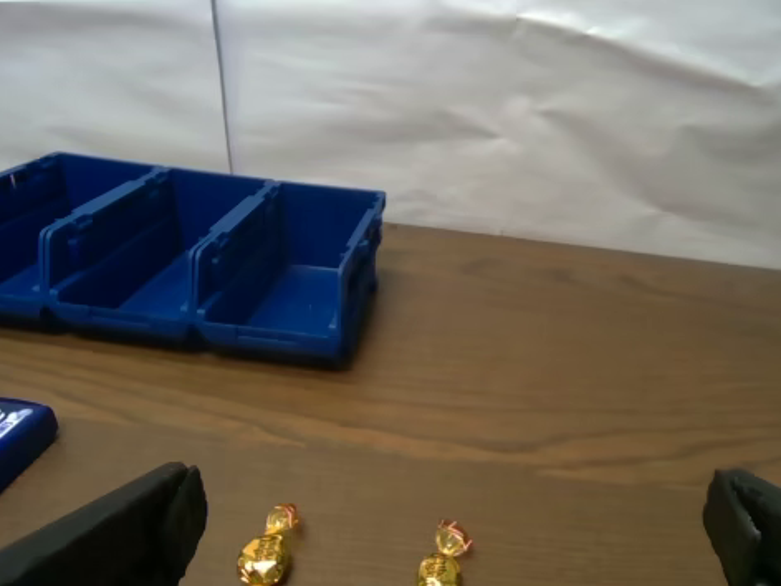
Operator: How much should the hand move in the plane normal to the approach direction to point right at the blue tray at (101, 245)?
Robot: Left 0.270 m and down 0.077 m.
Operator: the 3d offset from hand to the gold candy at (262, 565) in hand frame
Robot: Left 0.092 m, down 0.147 m and forward 0.084 m.
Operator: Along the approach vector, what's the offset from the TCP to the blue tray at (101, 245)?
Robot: 0.291 m.
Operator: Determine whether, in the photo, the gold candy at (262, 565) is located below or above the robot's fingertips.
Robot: Below.
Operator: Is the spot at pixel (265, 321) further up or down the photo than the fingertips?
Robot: Up.
